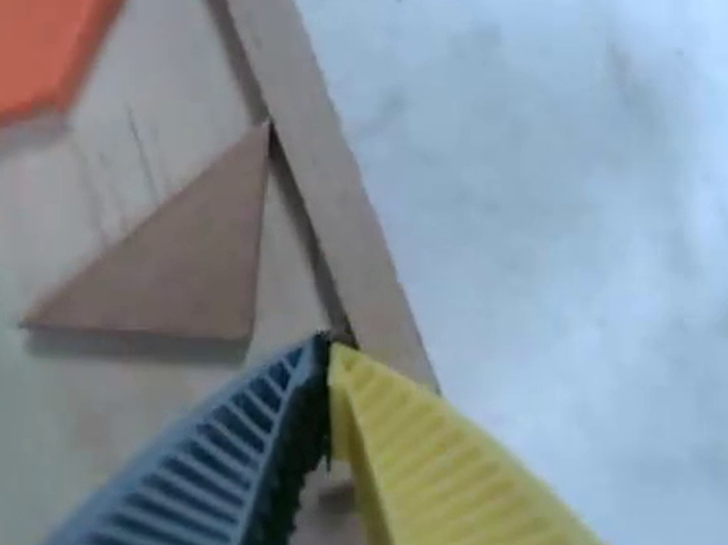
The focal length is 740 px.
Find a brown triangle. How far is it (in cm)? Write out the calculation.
Position in the image: (177, 263)
Edge pixels: (142, 221), (243, 345)
Span in the image = sqrt((243 - 142)^2 + (345 - 221)^2) = 160 px
Actual span ≈ 2.6 cm
Distance from the camera = focal length * actual span / span in the image = 740 * 2.6 / 160 = 12.0 cm
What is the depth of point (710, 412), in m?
0.13
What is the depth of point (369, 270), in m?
0.12
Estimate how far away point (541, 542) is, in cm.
8.1
